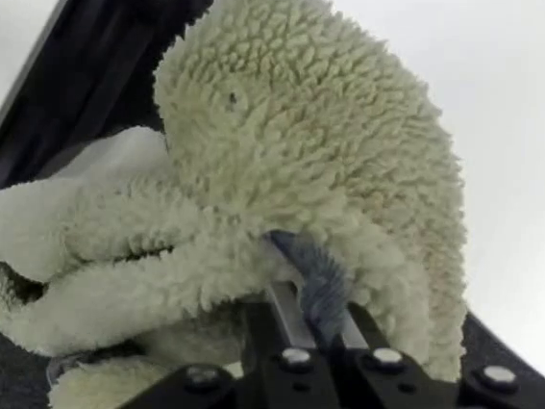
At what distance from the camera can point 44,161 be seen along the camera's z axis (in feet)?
3.899

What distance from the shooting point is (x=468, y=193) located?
66.3cm

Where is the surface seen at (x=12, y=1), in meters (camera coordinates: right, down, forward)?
(-0.218, -0.171, 0.540)

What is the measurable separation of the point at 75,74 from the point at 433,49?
29.15 inches

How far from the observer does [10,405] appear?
50.98 inches

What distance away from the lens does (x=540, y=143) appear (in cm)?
65.1

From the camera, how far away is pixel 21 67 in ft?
1.789

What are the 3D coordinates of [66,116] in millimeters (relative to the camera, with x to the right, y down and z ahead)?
(-379, -162, 1183)

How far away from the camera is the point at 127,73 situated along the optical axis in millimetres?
1227

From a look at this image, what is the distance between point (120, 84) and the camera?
122.6 cm

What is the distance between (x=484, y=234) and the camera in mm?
651

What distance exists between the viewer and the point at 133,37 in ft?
3.987

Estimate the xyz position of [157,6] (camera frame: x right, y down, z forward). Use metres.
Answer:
(-0.211, -0.358, 1.200)

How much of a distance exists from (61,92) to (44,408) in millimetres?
653
